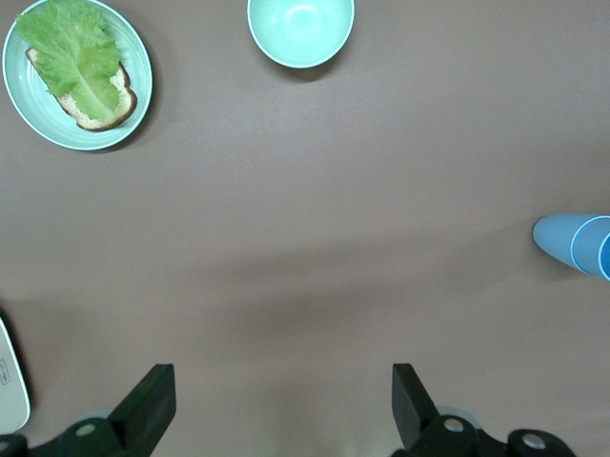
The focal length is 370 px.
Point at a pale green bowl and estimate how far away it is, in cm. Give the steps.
Location: (299, 33)
Edges: (253, 34), (349, 34)
Span in pixels = 349 - 253 = 96 px
Real span ≈ 12.5 cm
Depth = focal length × real span / span in pixels = 370 × 12.5 / 96 = 48.2 cm
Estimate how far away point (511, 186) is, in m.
0.55
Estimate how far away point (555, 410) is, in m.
0.62
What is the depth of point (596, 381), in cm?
61.4
